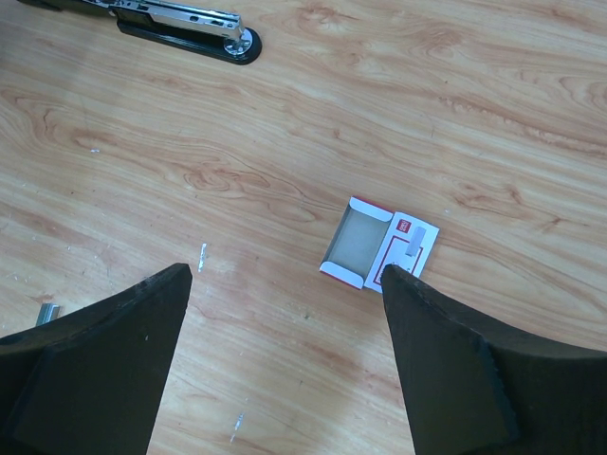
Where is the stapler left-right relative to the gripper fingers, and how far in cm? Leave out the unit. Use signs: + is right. -8.3
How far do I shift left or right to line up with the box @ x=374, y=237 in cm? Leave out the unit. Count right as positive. 6.9
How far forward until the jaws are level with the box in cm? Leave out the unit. 11.4
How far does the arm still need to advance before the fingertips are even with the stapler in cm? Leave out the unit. 28.3
